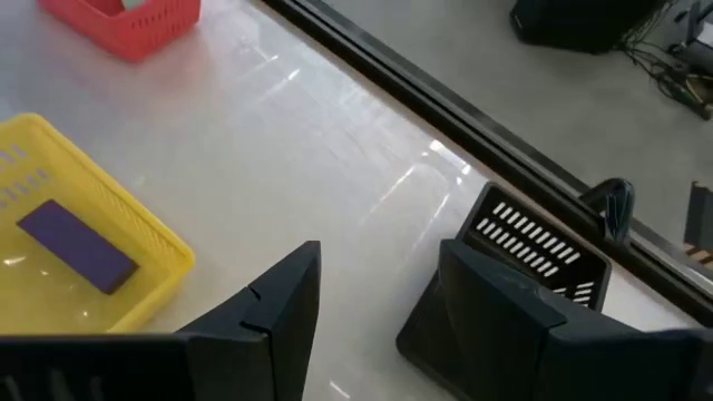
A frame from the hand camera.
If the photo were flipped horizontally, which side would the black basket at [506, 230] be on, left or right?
left
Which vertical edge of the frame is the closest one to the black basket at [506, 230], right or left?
right
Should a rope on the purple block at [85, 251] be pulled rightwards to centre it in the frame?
yes
